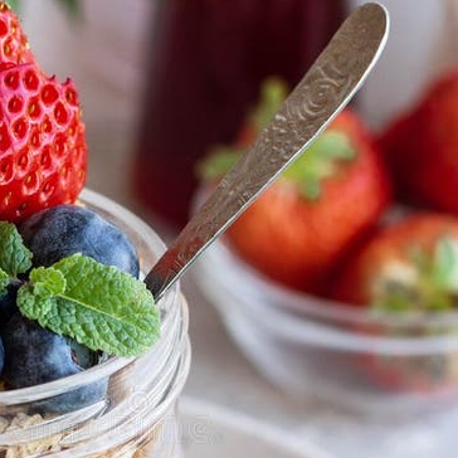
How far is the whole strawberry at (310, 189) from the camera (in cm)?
66.8
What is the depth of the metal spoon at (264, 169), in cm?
42.9
